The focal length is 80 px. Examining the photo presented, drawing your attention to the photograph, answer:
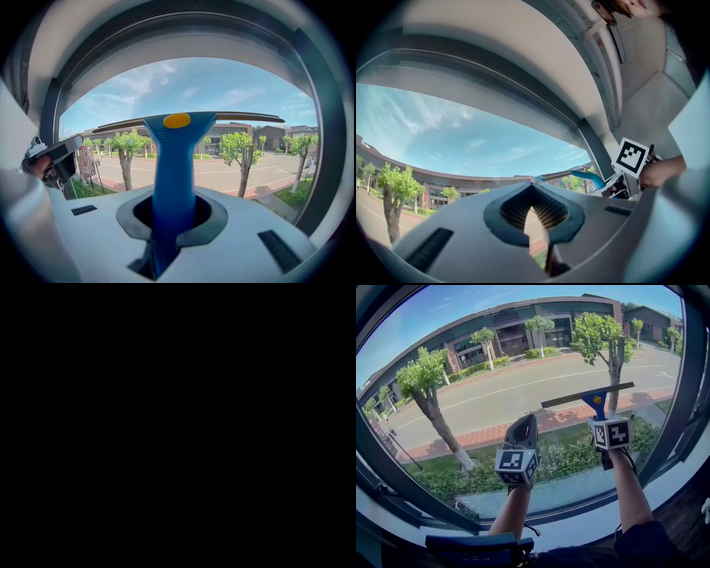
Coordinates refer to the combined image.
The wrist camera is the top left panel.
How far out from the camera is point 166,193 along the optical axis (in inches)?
2.73

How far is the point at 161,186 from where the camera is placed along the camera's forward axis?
72 millimetres

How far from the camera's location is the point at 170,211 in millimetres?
63

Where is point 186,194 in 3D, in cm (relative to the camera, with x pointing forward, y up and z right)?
(6.9, -4.7, 1.1)

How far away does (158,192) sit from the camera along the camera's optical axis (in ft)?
0.23

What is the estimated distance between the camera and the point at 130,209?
53mm

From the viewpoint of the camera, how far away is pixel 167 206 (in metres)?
0.07

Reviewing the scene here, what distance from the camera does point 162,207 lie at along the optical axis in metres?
0.07

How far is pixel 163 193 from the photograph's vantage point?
7.0 centimetres

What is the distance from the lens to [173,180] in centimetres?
7.1
